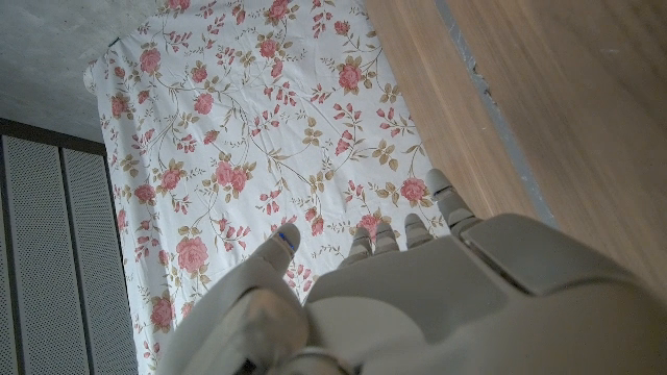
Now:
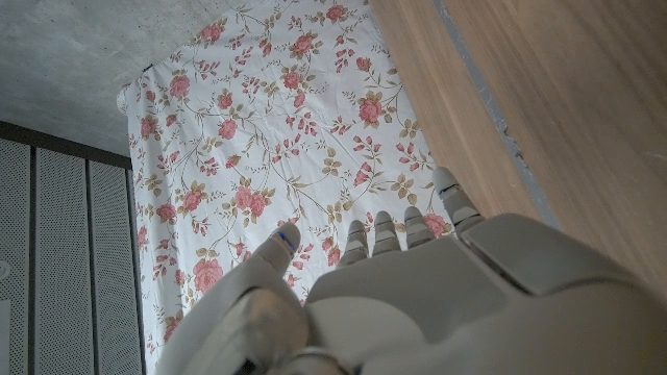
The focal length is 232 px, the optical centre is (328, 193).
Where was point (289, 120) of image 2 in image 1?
[267, 90]
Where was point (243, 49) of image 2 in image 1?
[215, 17]
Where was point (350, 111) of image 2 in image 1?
[330, 79]
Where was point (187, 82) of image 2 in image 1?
[157, 56]
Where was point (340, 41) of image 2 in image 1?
[317, 4]
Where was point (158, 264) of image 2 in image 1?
[140, 245]
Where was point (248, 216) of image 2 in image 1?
[230, 191]
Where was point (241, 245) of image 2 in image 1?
[224, 221]
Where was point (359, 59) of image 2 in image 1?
[337, 23]
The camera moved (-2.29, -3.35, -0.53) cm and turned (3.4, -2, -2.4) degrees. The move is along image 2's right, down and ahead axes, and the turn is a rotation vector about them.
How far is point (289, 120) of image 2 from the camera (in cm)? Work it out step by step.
Same point in image 1: (267, 90)
Lens distortion: small, but non-square pixels can throw off triangulation
Depth by eye ≈ 63.2 cm
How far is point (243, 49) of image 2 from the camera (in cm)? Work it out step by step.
Same point in image 1: (215, 17)
Lens distortion: small, but non-square pixels can throw off triangulation
Depth by eye ≈ 72.9 cm
